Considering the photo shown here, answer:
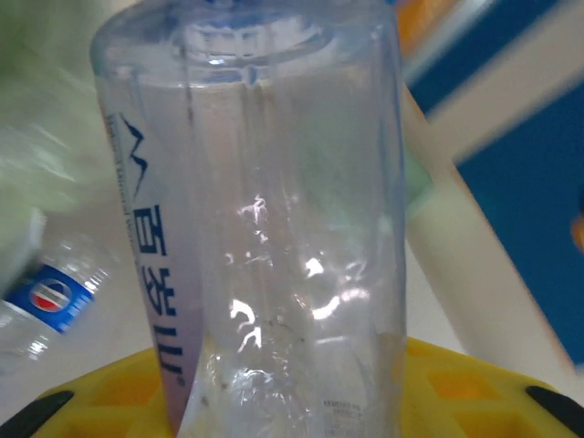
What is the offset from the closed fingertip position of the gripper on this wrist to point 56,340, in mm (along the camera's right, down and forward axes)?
(-232, 84, 252)

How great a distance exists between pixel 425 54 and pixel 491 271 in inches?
17.86

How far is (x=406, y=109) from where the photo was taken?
2.601ft

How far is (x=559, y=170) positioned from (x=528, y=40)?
0.227 m

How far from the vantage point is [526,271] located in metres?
0.635

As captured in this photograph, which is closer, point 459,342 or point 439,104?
point 459,342

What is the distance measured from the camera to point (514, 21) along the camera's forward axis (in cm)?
61.8

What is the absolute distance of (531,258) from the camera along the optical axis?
0.627 m

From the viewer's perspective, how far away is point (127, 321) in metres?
0.387

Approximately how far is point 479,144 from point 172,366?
737 millimetres

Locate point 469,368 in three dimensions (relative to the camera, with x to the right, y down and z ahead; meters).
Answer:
(0.035, 0.030, 0.071)

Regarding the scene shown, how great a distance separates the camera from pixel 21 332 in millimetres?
302

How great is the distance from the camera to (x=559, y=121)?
0.580 m

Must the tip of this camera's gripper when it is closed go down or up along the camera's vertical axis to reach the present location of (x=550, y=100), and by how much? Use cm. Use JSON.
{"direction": "up", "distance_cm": 23.0}

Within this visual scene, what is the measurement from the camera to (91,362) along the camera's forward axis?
35.2 centimetres

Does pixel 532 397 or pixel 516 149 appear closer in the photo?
pixel 532 397

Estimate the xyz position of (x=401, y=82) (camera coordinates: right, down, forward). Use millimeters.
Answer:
(237, -295, 774)

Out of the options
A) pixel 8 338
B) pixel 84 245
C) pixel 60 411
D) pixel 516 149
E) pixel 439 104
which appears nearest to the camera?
pixel 60 411

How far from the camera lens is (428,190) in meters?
0.690

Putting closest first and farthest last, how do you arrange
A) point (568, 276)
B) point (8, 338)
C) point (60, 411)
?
point (60, 411) → point (8, 338) → point (568, 276)

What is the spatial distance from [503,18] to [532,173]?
11.05 inches

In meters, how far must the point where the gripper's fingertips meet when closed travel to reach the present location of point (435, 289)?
0.752

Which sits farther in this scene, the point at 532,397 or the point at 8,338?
the point at 8,338

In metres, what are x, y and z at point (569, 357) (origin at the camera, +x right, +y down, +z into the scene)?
(0.464, 0.232, 0.594)

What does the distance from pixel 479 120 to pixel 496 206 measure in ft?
0.544

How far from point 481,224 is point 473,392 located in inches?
27.67

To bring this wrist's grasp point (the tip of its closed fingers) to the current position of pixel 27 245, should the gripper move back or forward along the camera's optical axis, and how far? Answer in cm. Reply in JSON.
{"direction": "forward", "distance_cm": 21.3}
